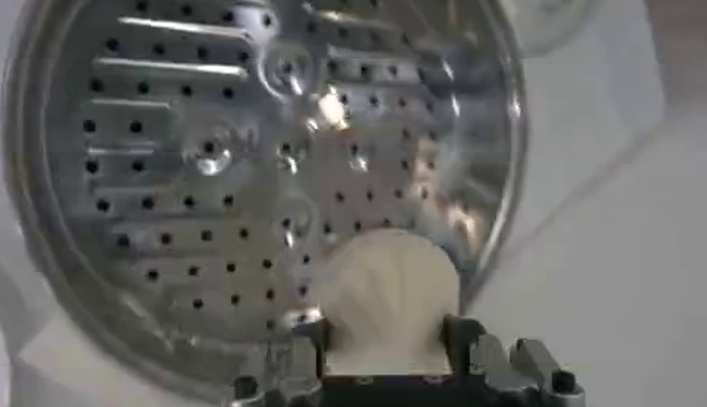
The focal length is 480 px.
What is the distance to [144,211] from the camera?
0.29 metres

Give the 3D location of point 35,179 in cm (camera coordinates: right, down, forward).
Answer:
(-15.4, -1.2, 23.3)

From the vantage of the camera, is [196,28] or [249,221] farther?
[249,221]

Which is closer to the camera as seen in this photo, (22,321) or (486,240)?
(486,240)

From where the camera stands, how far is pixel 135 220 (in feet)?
0.96

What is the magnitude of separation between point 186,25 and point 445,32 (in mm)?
181

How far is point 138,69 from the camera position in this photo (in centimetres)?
27.8

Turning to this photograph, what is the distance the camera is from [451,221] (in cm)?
34.8

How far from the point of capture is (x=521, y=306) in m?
0.56

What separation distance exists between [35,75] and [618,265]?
61.8 cm

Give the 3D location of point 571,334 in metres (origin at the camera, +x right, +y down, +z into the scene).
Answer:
(0.270, 0.162, 0.578)

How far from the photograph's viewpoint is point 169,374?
243mm

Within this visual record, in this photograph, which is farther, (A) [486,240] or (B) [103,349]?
(A) [486,240]

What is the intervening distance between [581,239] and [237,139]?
0.48 m

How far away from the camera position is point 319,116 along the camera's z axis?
0.33 m

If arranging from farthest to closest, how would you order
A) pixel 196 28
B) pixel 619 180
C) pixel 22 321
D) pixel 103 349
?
pixel 619 180, pixel 22 321, pixel 196 28, pixel 103 349

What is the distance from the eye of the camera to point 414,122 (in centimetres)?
36.8

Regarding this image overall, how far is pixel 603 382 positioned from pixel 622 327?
0.257 feet

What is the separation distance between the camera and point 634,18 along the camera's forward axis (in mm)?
669

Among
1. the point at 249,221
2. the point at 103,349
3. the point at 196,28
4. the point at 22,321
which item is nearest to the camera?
the point at 103,349

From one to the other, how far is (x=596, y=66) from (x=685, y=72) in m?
0.28

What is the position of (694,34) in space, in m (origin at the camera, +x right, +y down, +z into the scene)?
(0.635, -0.315, 0.873)

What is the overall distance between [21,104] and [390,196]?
0.23 meters
